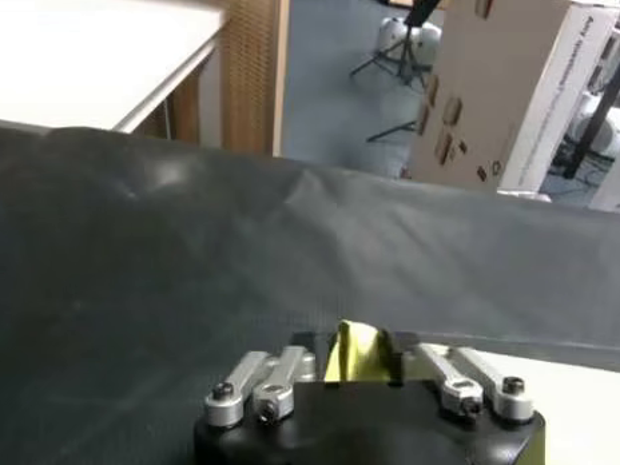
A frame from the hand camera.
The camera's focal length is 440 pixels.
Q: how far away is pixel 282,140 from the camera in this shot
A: ~84.1 inches
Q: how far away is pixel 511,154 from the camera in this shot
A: ~39.3 inches
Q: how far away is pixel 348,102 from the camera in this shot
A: ~103.6 inches
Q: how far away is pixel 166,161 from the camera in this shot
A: ~13.6 inches
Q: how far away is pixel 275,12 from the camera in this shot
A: ~29.6 inches
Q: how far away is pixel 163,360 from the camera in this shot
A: ~8.3 inches
